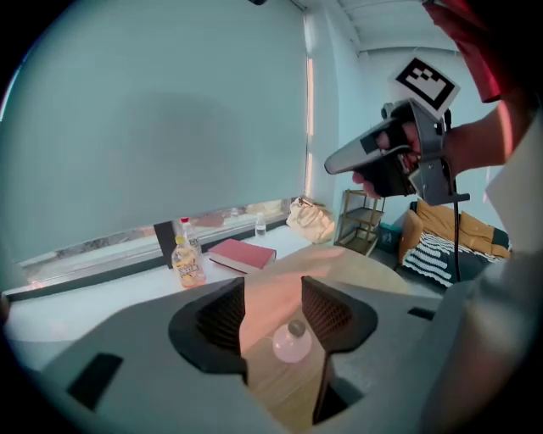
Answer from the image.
[request] Verify: the surface at x=281, y=295 has smaller depth from the camera than the surface at x=365, y=187. (Y/N)
[reply] N.
[request] Relative to the camera, is the bottle at pixel x=187, y=264 farther off than the surface at x=349, y=233? (Y/N)
[reply] N.
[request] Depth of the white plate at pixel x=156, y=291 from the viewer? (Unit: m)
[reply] Not in the image.
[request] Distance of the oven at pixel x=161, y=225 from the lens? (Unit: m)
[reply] Not in this picture.
